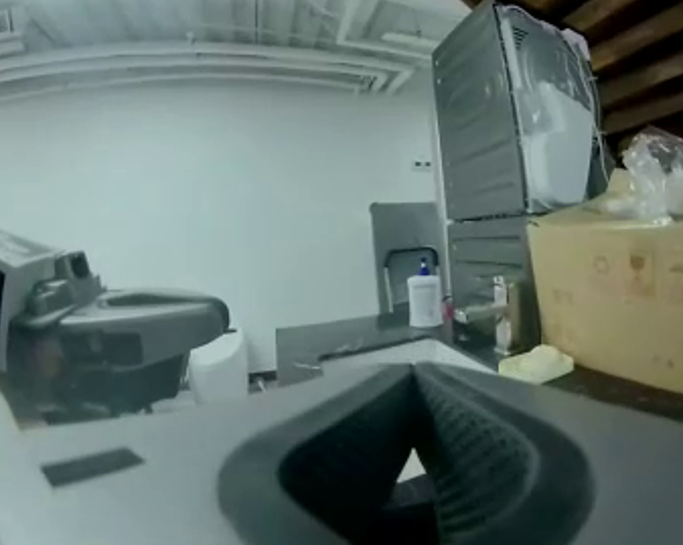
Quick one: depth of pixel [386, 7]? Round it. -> Approx. 170 cm.
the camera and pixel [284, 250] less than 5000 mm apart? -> Yes.
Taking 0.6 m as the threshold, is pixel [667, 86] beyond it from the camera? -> Yes.
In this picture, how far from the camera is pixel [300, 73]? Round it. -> Approx. 234 cm.
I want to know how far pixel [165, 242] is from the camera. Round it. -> Approx. 236 cm.
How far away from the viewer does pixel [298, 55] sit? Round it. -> Approx. 202 cm.
